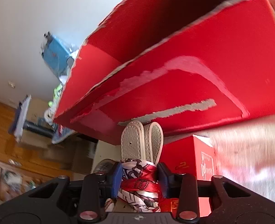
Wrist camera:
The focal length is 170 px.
Operator: Of point (212, 148) and the box at (184, 86), which sits deeper in the scene?
A: point (212, 148) B: the box at (184, 86)
Robot: A
Operator: Depth to the scarf at (138, 186), please.
A: 12.6 cm B: 6.8 cm
Robot: A
Operator: Which one is more in the foreground, point (153, 215) or point (112, 93)?
A: point (112, 93) B: point (153, 215)
Robot: B
Operator: Between point (186, 93) and point (219, 54), which is further from where the shot was taken?
A: point (219, 54) B: point (186, 93)
Robot: B
Operator: Based on this photo, what's the distance between the box at (184, 86) and the scarf at (138, 186)?
A: 5.1 cm B: 8.9 cm C: 15.6 cm D: 2.9 cm
Robot: B
Operator: Give the 3D distance separating point (141, 80) and point (118, 78).
A: 2.0 cm B: 3.6 cm
Robot: A
Operator: Depth of point (141, 80) from the viewer?
A: 8.3 cm B: 13.6 cm
Robot: B
